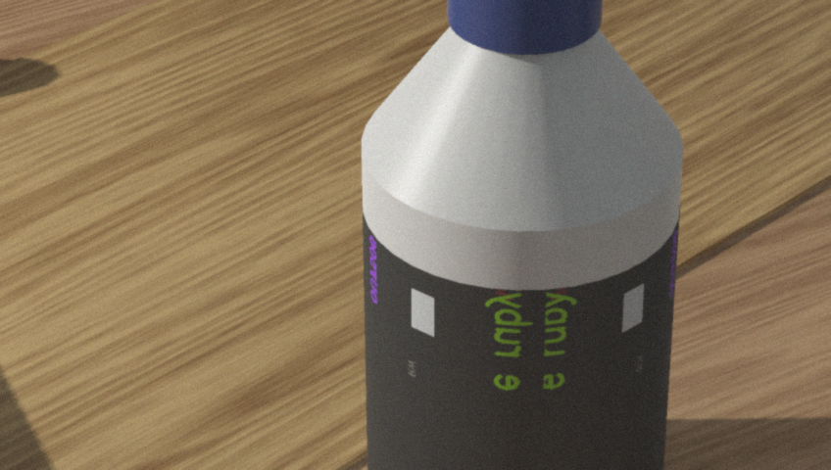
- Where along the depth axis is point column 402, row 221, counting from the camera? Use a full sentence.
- Relative to the camera, point column 402, row 221 sits at a depth of 19.2 inches.
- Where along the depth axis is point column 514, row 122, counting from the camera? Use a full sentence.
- Relative to the camera, point column 514, row 122 sits at a depth of 18.8 inches.
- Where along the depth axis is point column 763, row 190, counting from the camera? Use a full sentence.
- Relative to the camera, point column 763, row 190 sits at a depth of 26.1 inches.
